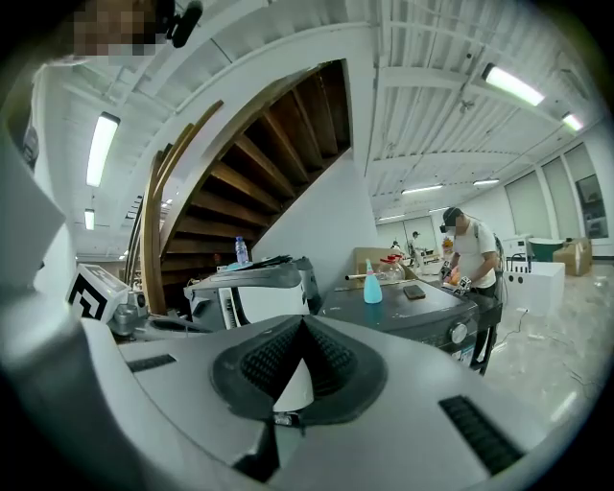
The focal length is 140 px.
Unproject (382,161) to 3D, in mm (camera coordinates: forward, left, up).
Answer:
(2343, -1412, 1532)

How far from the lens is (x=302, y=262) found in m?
1.526

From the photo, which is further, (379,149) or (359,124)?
(379,149)

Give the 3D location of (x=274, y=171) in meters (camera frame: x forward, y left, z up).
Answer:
(1.402, 0.339, 0.748)

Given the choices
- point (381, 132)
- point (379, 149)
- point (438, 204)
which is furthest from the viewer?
point (438, 204)

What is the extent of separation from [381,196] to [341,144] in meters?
2.805

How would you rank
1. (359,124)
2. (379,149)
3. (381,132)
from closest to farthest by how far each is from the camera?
(359,124) < (381,132) < (379,149)

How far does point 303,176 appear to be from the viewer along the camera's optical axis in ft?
5.782

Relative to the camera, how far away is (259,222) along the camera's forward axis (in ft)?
5.996

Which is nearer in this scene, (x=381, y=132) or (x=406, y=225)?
(x=381, y=132)

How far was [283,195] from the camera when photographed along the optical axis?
1831 millimetres

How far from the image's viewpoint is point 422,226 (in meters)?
4.535

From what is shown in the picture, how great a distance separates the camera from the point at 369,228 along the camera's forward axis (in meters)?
1.864

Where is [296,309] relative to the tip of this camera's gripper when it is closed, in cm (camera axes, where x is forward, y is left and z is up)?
(61.3, 4.8, -29.7)

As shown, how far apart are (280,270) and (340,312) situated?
37.3cm

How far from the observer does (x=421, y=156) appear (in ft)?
6.958

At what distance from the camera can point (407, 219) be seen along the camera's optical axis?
183.65 inches

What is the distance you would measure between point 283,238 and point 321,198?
0.764 metres

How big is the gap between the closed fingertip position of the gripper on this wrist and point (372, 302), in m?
0.620

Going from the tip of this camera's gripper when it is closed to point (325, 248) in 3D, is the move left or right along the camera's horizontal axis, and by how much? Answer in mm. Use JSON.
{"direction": "right", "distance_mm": 250}

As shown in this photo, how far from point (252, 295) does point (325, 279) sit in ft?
4.424

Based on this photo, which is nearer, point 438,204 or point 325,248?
point 325,248

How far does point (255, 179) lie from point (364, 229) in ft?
4.821

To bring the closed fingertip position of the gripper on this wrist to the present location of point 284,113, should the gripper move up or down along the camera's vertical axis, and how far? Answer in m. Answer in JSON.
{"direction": "up", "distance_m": 1.112}

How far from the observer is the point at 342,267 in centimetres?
185.1

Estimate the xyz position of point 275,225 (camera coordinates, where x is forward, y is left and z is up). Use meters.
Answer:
(2.035, 0.451, 0.243)

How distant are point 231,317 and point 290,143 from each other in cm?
153.5
